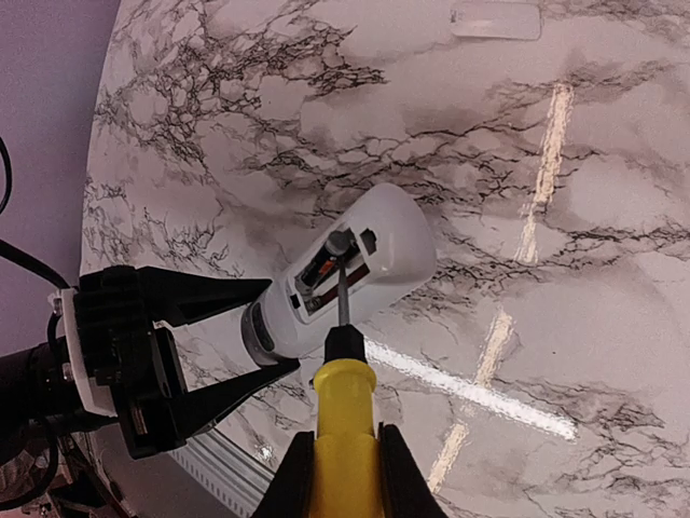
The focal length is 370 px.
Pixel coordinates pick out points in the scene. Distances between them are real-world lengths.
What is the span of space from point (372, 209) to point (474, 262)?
0.360 ft

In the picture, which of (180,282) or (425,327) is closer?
(180,282)

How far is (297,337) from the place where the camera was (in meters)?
0.19

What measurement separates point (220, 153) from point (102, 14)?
52.2cm

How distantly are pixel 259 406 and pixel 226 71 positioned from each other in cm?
33.5

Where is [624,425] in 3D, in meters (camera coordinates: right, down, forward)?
(0.189, 0.111, 0.175)

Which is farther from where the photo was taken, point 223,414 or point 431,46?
point 431,46

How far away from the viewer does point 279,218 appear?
0.31 m

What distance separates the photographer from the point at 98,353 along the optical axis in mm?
101

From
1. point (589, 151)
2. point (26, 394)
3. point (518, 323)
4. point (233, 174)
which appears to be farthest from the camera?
point (233, 174)

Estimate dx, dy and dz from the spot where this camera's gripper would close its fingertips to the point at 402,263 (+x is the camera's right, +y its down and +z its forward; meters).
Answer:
(0.023, -0.048, 0.047)

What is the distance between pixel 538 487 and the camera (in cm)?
20.6

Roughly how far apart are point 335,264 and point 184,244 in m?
0.28

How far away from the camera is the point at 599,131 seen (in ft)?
0.57

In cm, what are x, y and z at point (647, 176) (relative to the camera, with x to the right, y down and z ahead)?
(18.2, -4.7, 16.1)

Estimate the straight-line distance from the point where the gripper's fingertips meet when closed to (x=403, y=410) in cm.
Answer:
18.6

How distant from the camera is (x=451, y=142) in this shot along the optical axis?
8.91 inches

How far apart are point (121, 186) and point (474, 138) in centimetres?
46.7

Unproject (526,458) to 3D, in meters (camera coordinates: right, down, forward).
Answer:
(0.134, 0.142, 0.212)

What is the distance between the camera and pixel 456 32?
21.2 centimetres

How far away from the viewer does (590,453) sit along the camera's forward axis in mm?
187

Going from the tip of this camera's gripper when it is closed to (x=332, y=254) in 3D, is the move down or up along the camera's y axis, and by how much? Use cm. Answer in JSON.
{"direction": "up", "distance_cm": 5.2}

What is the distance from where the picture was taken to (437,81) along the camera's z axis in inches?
8.89

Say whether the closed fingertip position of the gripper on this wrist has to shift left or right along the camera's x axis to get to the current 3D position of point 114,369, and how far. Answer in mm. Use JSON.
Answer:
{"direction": "left", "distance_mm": 75}

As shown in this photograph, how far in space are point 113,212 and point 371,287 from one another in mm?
484

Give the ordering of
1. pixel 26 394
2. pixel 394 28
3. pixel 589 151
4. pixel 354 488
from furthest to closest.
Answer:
pixel 394 28 > pixel 589 151 > pixel 26 394 > pixel 354 488

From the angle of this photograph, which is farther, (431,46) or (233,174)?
(233,174)
